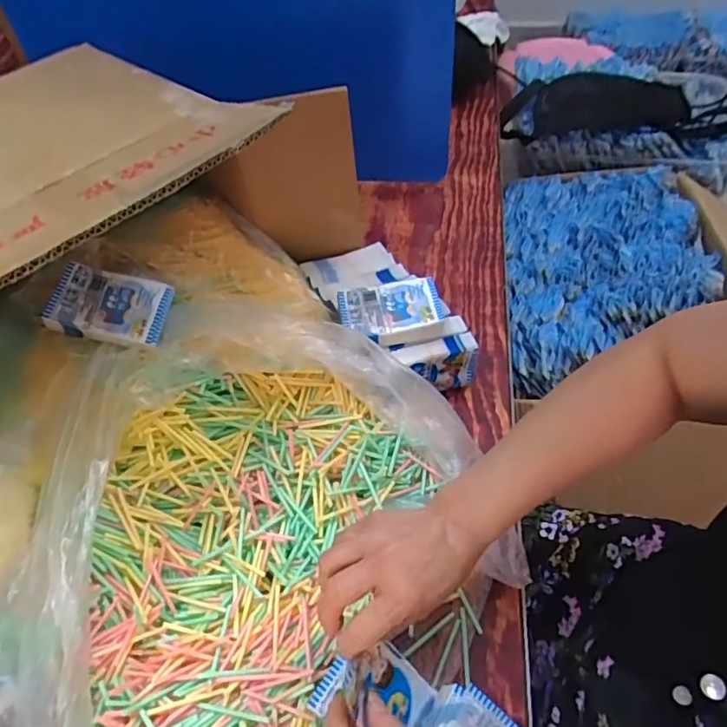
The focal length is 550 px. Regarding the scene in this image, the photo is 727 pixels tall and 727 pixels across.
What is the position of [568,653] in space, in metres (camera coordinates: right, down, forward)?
(0.186, 0.263, 0.502)

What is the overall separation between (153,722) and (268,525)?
17.1 cm

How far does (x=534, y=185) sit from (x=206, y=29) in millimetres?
611

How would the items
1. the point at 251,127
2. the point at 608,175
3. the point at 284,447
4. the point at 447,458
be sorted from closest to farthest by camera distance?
1. the point at 251,127
2. the point at 447,458
3. the point at 284,447
4. the point at 608,175

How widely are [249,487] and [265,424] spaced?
0.222ft

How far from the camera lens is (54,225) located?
0.398m

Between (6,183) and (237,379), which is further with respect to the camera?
(237,379)

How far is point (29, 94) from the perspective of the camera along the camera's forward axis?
57.2 cm

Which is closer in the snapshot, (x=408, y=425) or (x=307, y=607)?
(x=307, y=607)

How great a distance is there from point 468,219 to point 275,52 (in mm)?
390

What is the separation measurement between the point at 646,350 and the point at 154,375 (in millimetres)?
433

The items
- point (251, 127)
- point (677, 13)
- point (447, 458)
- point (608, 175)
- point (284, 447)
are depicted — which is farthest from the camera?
point (677, 13)

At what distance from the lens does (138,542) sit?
50.0 centimetres

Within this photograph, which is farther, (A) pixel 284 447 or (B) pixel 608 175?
(B) pixel 608 175

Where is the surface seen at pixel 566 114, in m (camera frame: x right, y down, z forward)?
(0.410, -0.505, 1.119)

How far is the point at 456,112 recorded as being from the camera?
1.026m

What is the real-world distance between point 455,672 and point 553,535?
0.608 feet

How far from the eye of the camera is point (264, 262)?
2.037ft

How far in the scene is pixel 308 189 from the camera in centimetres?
63.4

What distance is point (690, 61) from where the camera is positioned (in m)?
2.062

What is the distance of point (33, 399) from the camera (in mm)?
514

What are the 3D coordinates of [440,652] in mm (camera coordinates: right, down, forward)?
(67, 251, 479)

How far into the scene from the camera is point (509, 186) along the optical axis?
1022 millimetres
